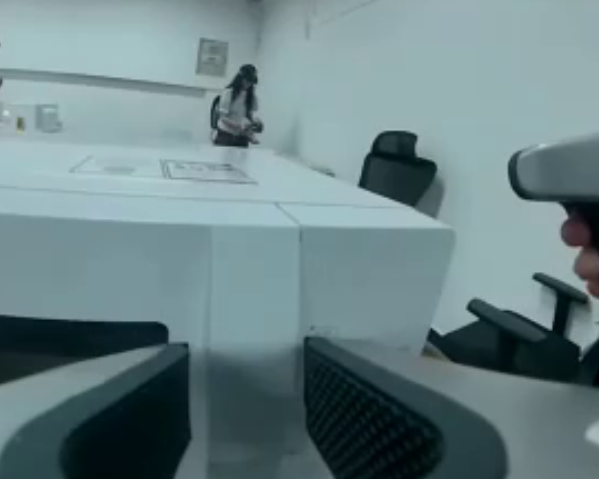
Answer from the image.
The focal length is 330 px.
The spot at column 154, row 58 or the spot at column 384, row 49, which one's closer?
Answer:
spot at column 384, row 49
Give the depth of the spot at column 311, row 52 relative to the camera. (in m) Digits only.
Answer:
3.16
Does the spot at column 540, row 207 appear deeper in the image than the spot at column 234, row 231?
Answer:
yep
how far away is the spot at column 537, row 262 from the camera in this shot
(in m) Digits only.
Answer:
1.42
